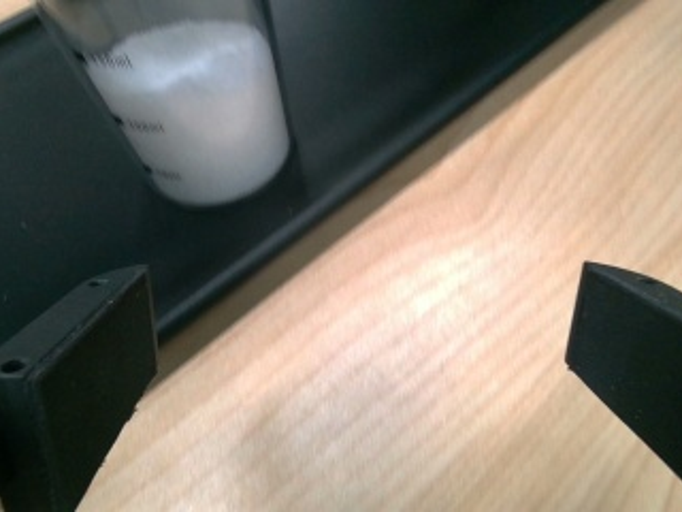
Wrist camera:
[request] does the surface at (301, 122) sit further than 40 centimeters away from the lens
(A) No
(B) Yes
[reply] A
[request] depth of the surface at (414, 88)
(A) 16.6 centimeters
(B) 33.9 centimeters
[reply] A
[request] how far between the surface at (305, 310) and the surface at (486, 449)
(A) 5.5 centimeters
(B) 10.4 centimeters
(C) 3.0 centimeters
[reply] A
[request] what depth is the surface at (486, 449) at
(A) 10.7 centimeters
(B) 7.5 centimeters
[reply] A
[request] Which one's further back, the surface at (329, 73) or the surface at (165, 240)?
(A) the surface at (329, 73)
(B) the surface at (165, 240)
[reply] A
